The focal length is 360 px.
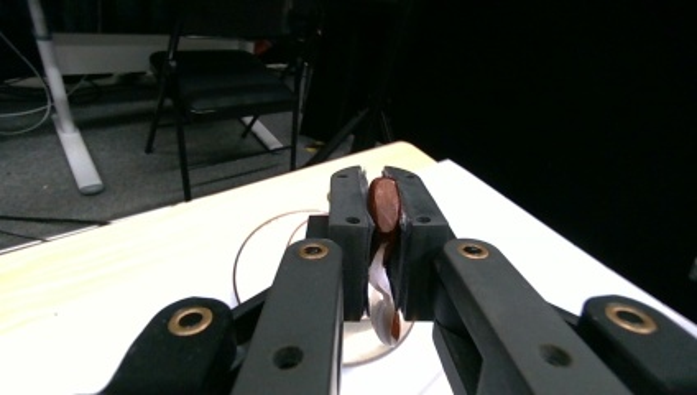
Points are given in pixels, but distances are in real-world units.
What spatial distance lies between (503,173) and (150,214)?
0.92m

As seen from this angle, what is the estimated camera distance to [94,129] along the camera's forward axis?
146.2 cm

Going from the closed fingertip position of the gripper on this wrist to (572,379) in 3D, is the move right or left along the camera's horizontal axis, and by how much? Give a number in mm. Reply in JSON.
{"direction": "right", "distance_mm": 19}

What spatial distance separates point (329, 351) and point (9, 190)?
5.059ft

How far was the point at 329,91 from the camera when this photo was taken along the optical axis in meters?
1.54

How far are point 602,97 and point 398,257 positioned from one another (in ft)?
3.05

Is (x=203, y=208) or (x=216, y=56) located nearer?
(x=203, y=208)

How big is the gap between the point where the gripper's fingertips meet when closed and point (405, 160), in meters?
0.54

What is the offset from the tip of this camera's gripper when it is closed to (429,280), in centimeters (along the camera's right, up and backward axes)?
(0.9, -1.8, 2.7)

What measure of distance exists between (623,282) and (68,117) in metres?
1.70

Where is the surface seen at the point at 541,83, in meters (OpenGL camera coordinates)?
(0.488, 0.290, -0.897)

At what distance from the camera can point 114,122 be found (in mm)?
1526

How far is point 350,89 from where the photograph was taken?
1.45 metres

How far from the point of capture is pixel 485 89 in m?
1.03

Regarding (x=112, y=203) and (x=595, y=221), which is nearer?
(x=595, y=221)

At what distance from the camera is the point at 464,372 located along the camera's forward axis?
2.66 inches

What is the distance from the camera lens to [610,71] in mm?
773

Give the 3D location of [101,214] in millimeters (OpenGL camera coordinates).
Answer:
(-805, -56, -1152)

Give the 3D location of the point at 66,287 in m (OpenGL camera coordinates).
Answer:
(-0.261, -0.083, -0.327)

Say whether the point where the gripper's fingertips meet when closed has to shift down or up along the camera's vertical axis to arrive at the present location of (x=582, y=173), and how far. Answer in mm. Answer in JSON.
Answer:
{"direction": "up", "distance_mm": 60}

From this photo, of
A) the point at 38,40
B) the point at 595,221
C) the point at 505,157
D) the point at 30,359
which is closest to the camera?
the point at 30,359

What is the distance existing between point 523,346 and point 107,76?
2048 mm

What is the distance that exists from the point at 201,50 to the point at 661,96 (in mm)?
1318

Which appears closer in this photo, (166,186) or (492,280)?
(492,280)

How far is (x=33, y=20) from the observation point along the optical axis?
3.548ft

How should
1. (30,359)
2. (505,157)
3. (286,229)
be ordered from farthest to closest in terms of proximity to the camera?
(505,157)
(286,229)
(30,359)

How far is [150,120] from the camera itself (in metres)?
1.59
